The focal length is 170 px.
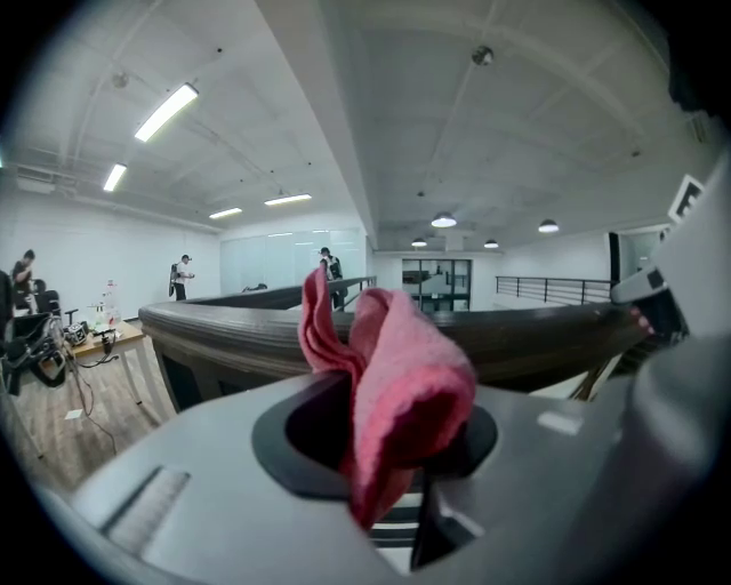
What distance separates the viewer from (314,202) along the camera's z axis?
4.67m

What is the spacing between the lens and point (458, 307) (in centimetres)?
777.8

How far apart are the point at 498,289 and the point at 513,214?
11.699 feet

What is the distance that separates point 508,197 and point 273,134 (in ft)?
20.74

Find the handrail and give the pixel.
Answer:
[217, 333]

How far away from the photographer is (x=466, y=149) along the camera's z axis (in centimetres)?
270.7

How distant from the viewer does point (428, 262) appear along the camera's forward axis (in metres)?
7.79

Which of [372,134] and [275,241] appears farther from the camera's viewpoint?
[275,241]

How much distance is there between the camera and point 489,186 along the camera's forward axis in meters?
3.82

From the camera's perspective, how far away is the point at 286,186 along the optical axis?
4.16 metres

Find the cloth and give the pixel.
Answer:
(393, 384)

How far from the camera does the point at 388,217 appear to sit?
6.30 metres

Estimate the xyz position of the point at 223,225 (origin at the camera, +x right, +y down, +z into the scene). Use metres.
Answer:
(-5.037, -2.032, 4.833)

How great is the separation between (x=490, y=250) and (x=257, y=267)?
371.29 inches

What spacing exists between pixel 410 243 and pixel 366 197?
5463 mm

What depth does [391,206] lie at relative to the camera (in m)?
5.44

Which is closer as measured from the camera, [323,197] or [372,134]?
[372,134]

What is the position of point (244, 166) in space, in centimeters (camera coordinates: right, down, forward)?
(-284.6, -275.2, 304.7)

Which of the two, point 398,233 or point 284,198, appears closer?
point 284,198
